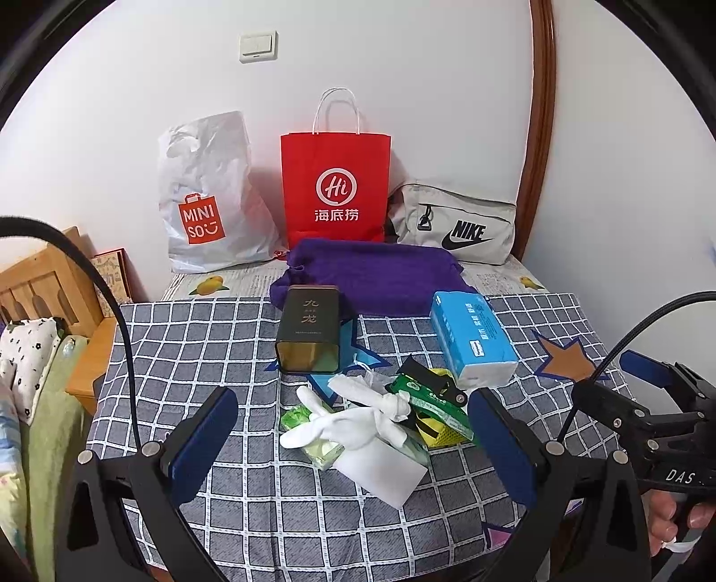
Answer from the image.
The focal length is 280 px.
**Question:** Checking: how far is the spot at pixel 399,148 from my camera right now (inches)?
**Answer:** 24.0 inches

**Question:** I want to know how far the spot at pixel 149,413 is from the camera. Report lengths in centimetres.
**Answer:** 27.0 centimetres

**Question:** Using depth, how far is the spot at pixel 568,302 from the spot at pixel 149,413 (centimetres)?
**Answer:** 82.3 centimetres

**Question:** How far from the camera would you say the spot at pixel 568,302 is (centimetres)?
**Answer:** 50.2 centimetres

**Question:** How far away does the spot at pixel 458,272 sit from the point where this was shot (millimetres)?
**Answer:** 526 millimetres

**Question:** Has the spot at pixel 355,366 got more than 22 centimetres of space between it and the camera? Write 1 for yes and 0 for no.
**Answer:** 1

